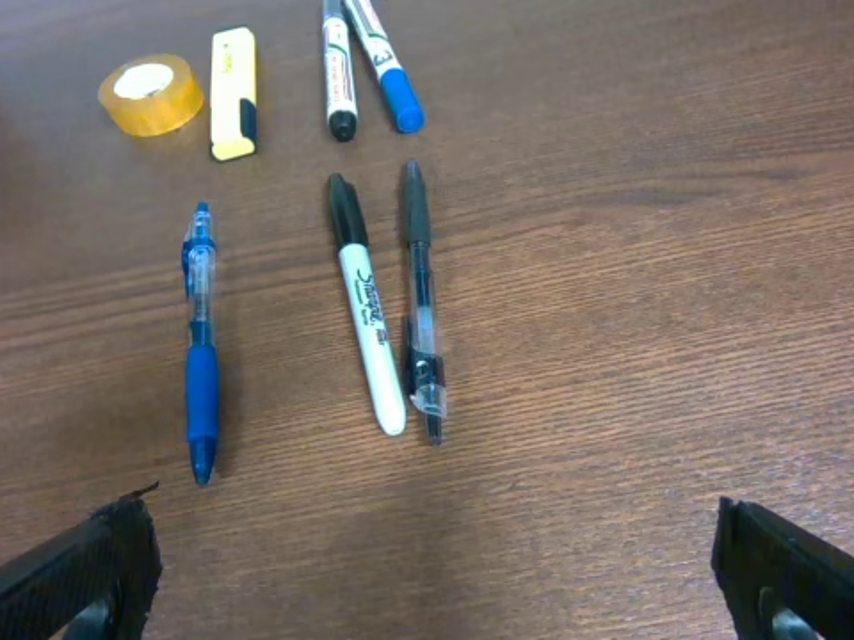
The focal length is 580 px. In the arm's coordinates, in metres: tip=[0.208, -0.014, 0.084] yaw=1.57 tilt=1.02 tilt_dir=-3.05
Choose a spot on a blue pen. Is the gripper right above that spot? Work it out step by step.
Blue pen: pixel (200, 249)
Spot straight below the gripper: (487, 607)
Gap right in the picture ≈ -0.126 m
Gap up in the picture ≈ 0.148 m
Picture right, in the arm's axes = (cos(yaw), sin(yaw)) = (cos(1.57), sin(1.57)) = (0.001, 1.000)
Picture up, in the arm's axes = (-sin(yaw), cos(yaw)) = (-1.000, 0.001)
Move = gap right · picture right + gap up · picture up = -0.126 · (0.001, 1.000) + 0.148 · (-1.000, 0.001) = (-0.148, -0.126) m
Goal = tip + move = (0.208, -0.014) + (-0.148, -0.126) = (0.060, -0.140) m
Distance to move = √((-0.148)² + (-0.126)²) = 0.194 m
Lined up (within 0.02 m)? 0.194 ≥ 0.02, so no
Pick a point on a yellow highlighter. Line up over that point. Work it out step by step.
Yellow highlighter: pixel (235, 43)
Spot straight below the gripper: (487, 607)
Gap right in the picture ≈ -0.141 m
Gap up in the picture ≈ 0.308 m
Picture right, in the arm's axes = (cos(yaw), sin(yaw)) = (cos(1.57), sin(1.57)) = (0.001, 1.000)
Picture up, in the arm's axes = (-sin(yaw), cos(yaw)) = (-1.000, 0.001)
Move = gap right · picture right + gap up · picture up = -0.141 · (0.001, 1.000) + 0.308 · (-1.000, 0.001) = (-0.308, -0.141) m
Goal = tip + move = (0.208, -0.014) + (-0.308, -0.141) = (-0.100, -0.155) m
Distance to move = √((-0.308)² + (-0.141)²) = 0.339 m
Lined up already (within 0.02 m)? 0.339 ≥ 0.02, so no
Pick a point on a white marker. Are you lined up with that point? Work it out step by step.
White marker: pixel (349, 228)
Spot straight below the gripper: (487, 607)
Gap right in the picture ≈ -0.055 m
Gap up in the picture ≈ 0.151 m
Picture right, in the arm's axes = (cos(yaw), sin(yaw)) = (cos(1.57), sin(1.57)) = (0.001, 1.000)
Picture up, in the arm's axes = (-sin(yaw), cos(yaw)) = (-1.000, 0.001)
Move = gap right · picture right + gap up · picture up = -0.055 · (0.001, 1.000) + 0.151 · (-1.000, 0.001) = (-0.151, -0.055) m
Goal = tip + move = (0.208, -0.014) + (-0.151, -0.055) = (0.057, -0.069) m
Distance to move = √((-0.151)² + (-0.055)²) = 0.161 m
Lined up (within 0.02 m)? 0.161 ≥ 0.02, so no
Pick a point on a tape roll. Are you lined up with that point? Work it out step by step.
Tape roll: pixel (152, 98)
Spot straight below the gripper: (487, 607)
Gap right in the picture ≈ -0.178 m
Gap up in the picture ≈ 0.257 m
Picture right, in the arm's axes = (cos(yaw), sin(yaw)) = (cos(1.57), sin(1.57)) = (0.001, 1.000)
Picture up, in the arm's axes = (-sin(yaw), cos(yaw)) = (-1.000, 0.001)
Move = gap right · picture right + gap up · picture up = -0.178 · (0.001, 1.000) + 0.257 · (-1.000, 0.001) = (-0.257, -0.178) m
Goal = tip + move = (0.208, -0.014) + (-0.257, -0.178) = (-0.049, -0.192) m
Distance to move = √((-0.257)² + (-0.178)²) = 0.313 m
Lined up (within 0.02 m)? 0.313 ≥ 0.02, so no
